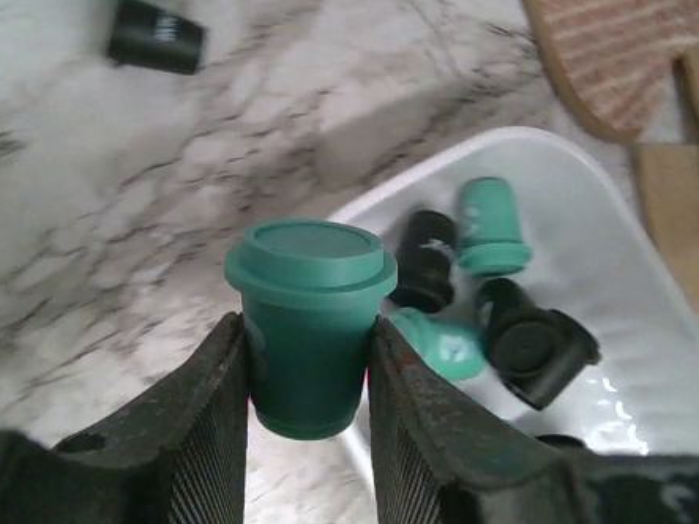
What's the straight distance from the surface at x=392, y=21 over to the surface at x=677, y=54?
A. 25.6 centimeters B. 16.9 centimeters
B
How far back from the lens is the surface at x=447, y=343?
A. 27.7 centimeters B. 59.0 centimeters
A
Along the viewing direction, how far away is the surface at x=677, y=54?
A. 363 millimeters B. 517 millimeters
A
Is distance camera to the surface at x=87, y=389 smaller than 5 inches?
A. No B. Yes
A
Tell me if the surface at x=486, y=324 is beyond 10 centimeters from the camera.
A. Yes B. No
A
